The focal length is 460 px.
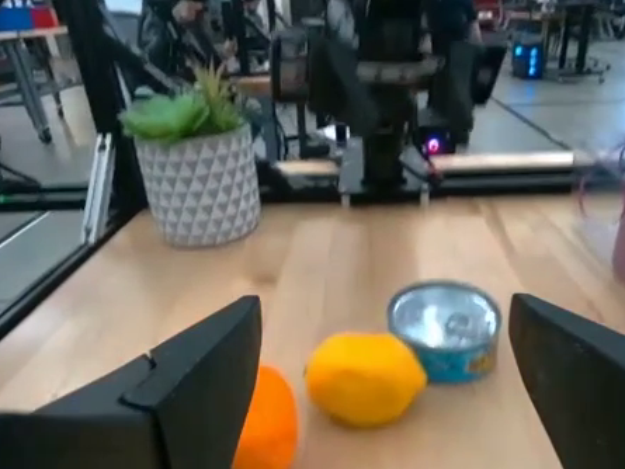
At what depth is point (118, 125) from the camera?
62.1 centimetres

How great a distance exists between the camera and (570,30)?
516.2 cm

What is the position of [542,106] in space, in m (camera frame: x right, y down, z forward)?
(2.269, -1.265, 4.308)

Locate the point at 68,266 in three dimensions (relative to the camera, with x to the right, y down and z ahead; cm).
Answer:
(-27.1, 3.5, 52.9)

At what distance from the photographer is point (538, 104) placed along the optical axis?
14.311 feet

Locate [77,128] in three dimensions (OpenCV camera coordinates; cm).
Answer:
(-226.1, -102.8, 459.2)

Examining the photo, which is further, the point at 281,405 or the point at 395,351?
the point at 395,351

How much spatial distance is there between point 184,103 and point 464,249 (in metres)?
0.349

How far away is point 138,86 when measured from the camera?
611 millimetres

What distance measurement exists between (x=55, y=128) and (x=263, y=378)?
16.930ft

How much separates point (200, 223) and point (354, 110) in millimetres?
269

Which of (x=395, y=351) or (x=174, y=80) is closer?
(x=395, y=351)

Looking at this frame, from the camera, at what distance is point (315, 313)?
41.0 cm

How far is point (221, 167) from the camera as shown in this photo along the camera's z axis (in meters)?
0.512

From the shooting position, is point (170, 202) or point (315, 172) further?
point (315, 172)

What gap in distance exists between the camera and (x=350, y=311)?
1.343 feet

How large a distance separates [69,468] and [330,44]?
0.320 meters

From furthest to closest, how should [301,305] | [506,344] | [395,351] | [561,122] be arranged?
[561,122] > [301,305] > [506,344] > [395,351]

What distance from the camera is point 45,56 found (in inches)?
191.01

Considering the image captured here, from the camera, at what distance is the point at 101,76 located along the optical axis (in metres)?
0.595

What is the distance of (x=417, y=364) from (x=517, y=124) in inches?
159.18

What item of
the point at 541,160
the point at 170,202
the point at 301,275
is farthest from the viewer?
the point at 541,160

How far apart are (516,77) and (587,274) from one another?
5.854 meters
